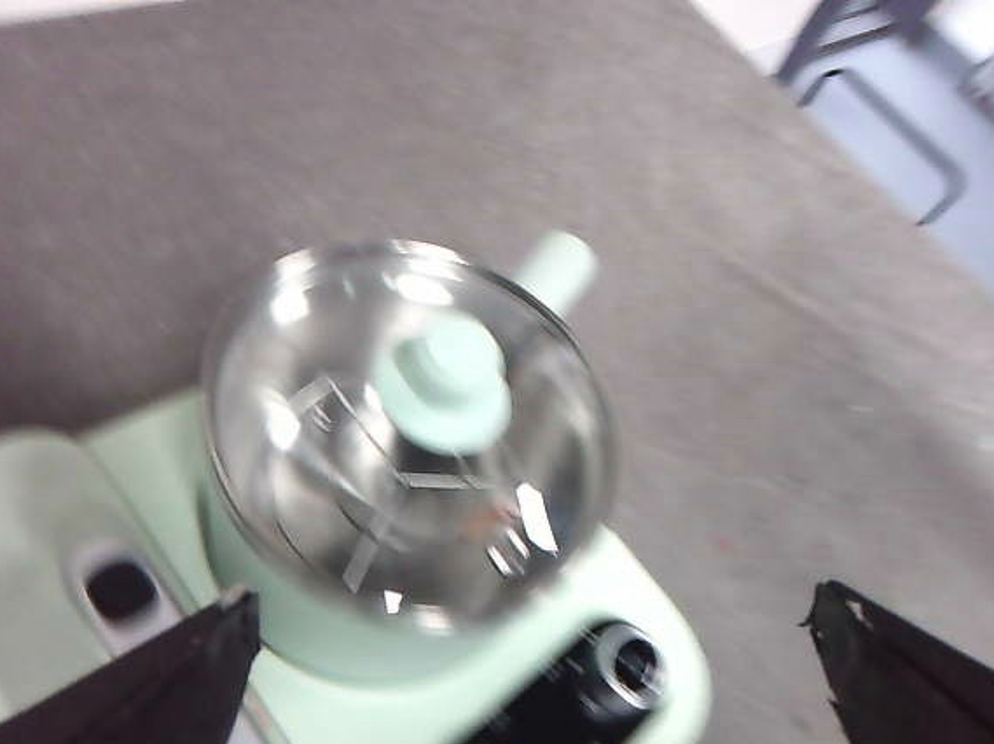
In this image, the lid at (411,428) sits on the gripper's left.
Along the tool axis, the lid at (411,428) sits beyond the tool tip by 6.0 inches.
